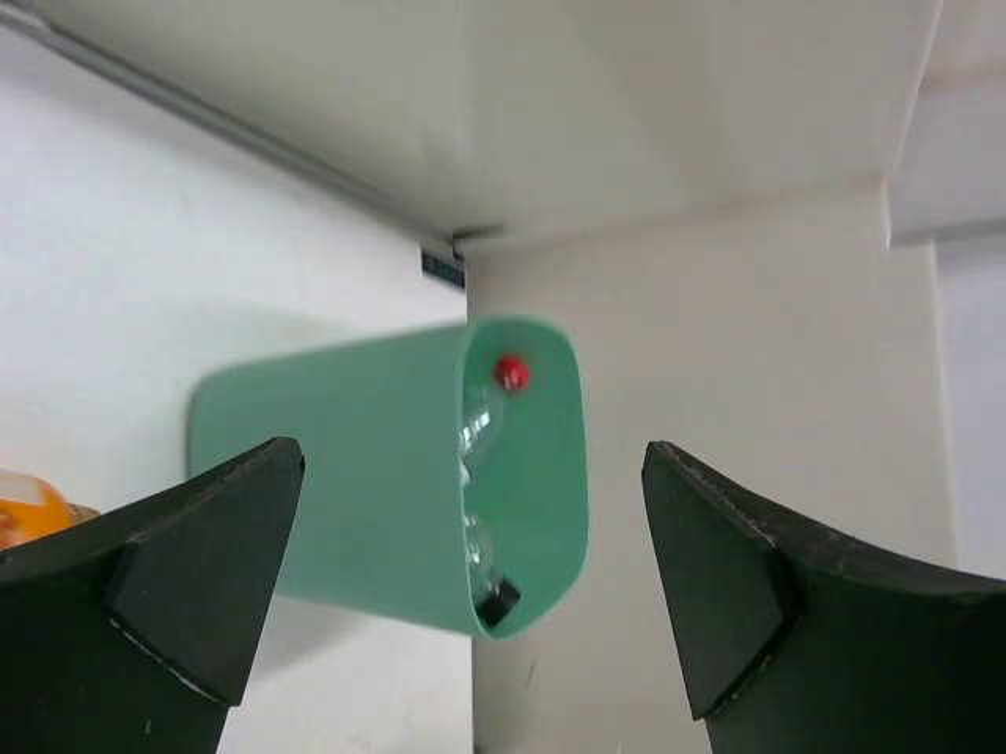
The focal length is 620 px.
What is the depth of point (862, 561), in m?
0.075
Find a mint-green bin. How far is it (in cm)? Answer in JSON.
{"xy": [371, 407], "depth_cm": 38.3}
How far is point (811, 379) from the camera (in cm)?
70.9
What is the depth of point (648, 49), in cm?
46.3
